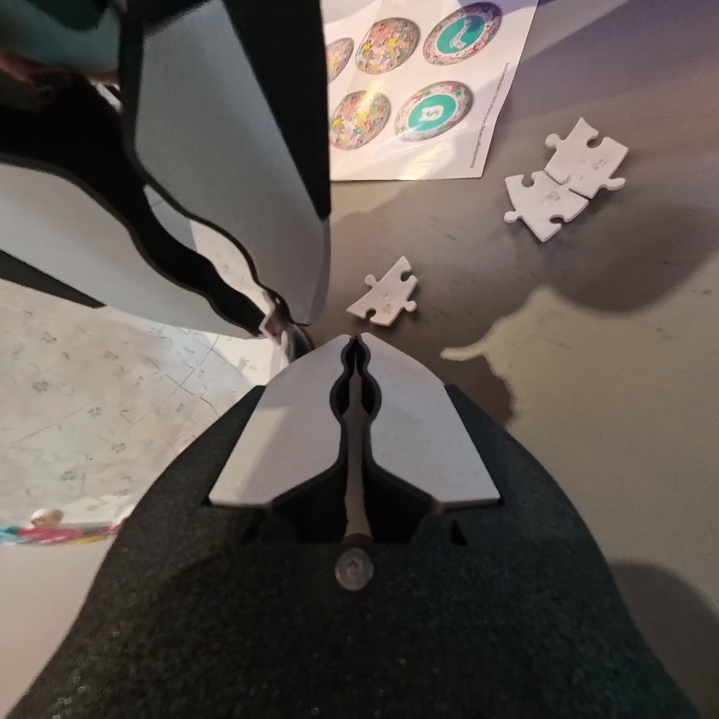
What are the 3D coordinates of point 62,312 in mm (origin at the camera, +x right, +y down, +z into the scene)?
(-140, -22, 142)

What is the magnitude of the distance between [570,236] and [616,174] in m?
0.033

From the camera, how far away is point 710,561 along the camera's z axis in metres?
0.092

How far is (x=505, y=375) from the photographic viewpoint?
128 mm

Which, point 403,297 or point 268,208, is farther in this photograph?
point 403,297

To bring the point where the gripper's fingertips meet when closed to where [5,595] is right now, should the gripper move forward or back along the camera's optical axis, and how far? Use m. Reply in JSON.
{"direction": "forward", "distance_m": 0.078}

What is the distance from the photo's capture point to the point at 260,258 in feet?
0.263

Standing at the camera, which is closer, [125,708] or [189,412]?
[125,708]

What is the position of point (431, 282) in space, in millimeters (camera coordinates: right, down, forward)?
(36, -39, 152)

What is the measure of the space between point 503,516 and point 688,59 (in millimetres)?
209

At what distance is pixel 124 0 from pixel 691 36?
0.720ft

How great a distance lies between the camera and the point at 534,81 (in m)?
0.157

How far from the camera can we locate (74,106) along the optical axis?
6.3 centimetres

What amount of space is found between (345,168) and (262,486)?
19.9 cm

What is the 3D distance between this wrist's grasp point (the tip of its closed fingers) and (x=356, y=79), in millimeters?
200

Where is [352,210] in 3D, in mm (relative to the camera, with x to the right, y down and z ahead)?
(-4, -91, 184)

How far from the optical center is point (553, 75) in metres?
0.154

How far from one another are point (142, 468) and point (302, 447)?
120 millimetres

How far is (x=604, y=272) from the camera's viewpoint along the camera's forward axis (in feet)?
0.403

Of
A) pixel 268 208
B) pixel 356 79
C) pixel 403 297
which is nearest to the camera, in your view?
pixel 268 208

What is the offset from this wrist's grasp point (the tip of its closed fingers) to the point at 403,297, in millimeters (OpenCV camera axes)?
(23, -22, 9)

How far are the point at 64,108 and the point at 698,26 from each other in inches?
9.44

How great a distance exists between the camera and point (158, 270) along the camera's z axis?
0.255 feet

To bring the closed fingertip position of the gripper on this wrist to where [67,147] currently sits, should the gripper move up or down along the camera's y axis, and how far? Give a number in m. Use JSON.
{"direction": "up", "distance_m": 0.031}

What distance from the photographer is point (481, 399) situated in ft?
0.424

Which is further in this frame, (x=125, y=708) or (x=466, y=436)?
(x=466, y=436)

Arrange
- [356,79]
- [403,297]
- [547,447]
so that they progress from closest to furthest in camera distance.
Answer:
[547,447] < [403,297] < [356,79]
